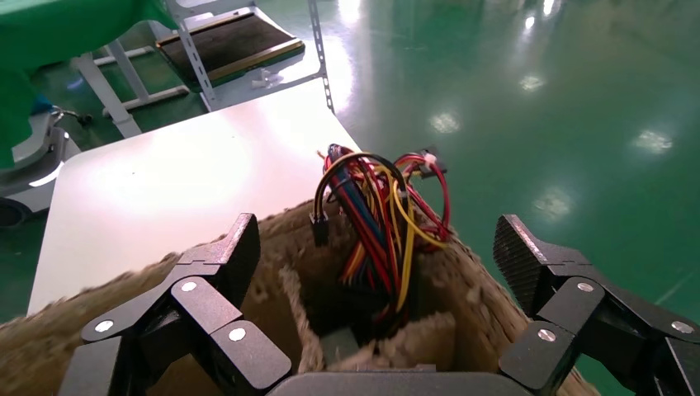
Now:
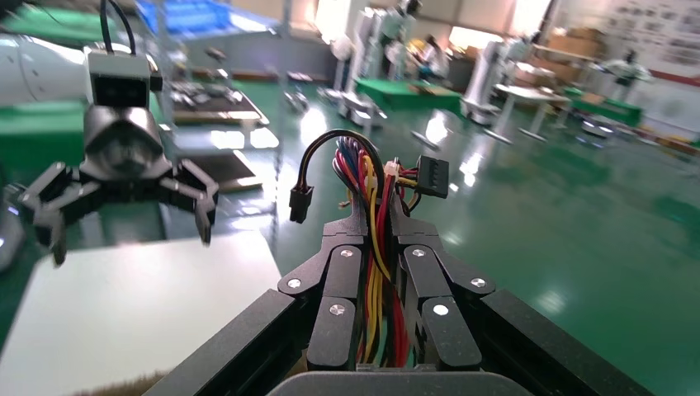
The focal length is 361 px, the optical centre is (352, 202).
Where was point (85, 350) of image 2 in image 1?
[123, 244]
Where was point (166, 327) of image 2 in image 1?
[212, 206]
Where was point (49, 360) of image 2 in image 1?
[87, 259]
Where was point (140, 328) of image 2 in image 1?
[182, 212]
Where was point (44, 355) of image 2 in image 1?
[80, 256]
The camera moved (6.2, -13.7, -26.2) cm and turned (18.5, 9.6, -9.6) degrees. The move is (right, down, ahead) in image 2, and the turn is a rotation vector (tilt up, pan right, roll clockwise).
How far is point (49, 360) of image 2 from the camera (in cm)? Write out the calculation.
Same point in image 1: (87, 259)
Lens distortion: small
Corrected for the turn = (87, 259) rotated by (-18.5, -9.6, 9.6) degrees = (-75, 344)
Parallax in x = -75 - 49 = -124 px
Pixels from centre = -75 - 352 = -427 px
Depth = (focal length * move right - pixels from centre * move ahead) / parallax = (361 * 6.2 - (-427) * (-26.2)) / (-124) = (2238.2 - 11187.4) / (-124) = -8949.2 / (-124) = 72.2 cm
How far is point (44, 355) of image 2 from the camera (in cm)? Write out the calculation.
Same point in image 1: (80, 256)
Lens distortion: small
Corrected for the turn = (80, 256) rotated by (-18.5, -9.6, 9.6) degrees = (-83, 339)
Parallax in x = -83 - 44 = -127 px
Pixels from centre = -83 - 352 = -435 px
Depth = (focal length * move right - pixels from centre * move ahead) / parallax = (361 * 6.2 - (-435) * (-26.2)) / (-127) = (2238.2 - 11397) / (-127) = -9158.8 / (-127) = 72.1 cm
